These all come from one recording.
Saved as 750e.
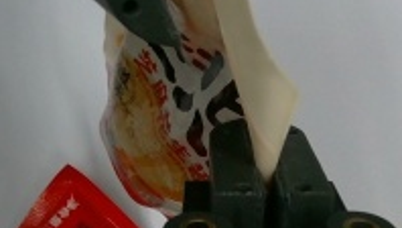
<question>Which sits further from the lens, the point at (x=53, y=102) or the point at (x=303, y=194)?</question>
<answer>the point at (x=53, y=102)</answer>
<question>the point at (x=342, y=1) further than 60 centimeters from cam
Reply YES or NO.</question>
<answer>NO</answer>
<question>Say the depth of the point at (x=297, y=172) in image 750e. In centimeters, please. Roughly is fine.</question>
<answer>8 centimeters</answer>
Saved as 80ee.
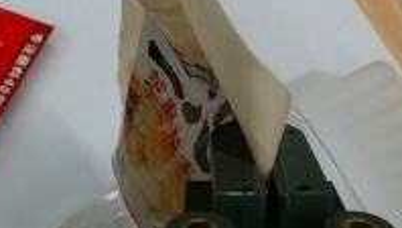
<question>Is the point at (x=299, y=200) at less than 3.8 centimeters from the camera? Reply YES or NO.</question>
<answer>NO</answer>
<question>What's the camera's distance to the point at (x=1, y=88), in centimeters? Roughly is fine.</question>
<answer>28 centimeters</answer>
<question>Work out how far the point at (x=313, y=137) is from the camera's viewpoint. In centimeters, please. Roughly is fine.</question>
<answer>34 centimeters</answer>
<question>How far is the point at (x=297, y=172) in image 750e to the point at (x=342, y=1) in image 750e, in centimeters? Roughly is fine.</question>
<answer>29 centimeters</answer>
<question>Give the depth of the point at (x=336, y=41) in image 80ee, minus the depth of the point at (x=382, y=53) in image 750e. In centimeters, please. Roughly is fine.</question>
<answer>5 centimeters</answer>
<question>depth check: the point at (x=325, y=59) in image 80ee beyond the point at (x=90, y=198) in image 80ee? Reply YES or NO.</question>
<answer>YES</answer>
